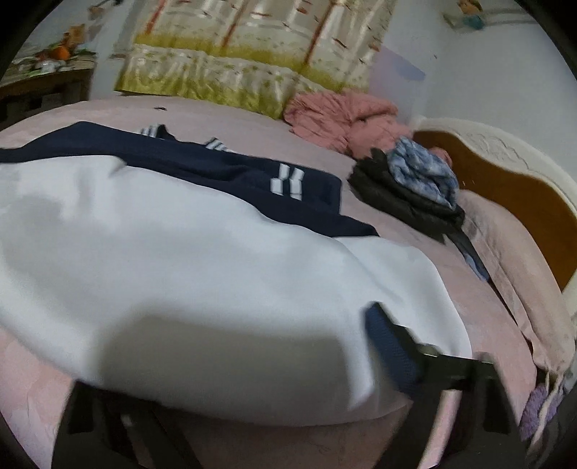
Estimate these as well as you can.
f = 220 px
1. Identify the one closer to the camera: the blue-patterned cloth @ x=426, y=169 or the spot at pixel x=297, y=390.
The spot at pixel x=297, y=390, I think.
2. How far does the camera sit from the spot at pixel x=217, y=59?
It's 95.6 cm away.
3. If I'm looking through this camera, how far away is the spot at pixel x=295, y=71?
Maybe 103.3 cm.
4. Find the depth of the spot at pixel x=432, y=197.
I'd estimate 40.0 cm.
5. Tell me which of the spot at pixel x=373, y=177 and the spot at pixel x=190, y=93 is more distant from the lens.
The spot at pixel x=190, y=93, I'd say.
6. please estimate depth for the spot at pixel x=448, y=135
95.4 cm.
